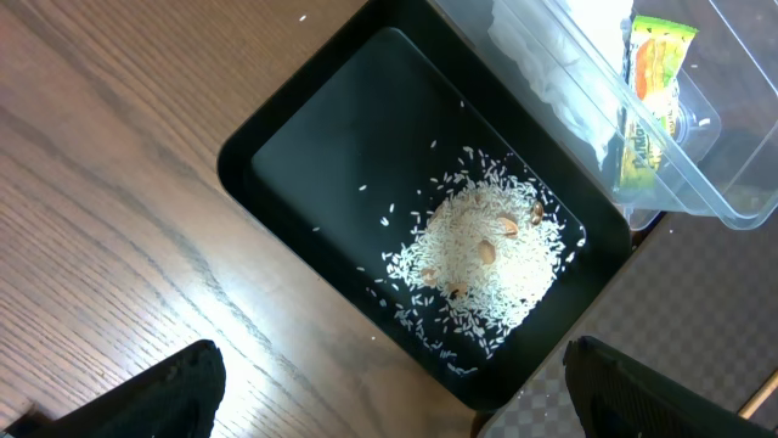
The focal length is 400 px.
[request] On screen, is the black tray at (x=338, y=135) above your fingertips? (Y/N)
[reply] Y
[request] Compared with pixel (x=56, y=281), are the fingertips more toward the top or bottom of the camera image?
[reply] bottom
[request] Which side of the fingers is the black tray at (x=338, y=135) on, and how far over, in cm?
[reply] 4.1 centimetres to the left
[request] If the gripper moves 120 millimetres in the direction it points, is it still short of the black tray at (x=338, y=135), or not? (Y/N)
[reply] Y
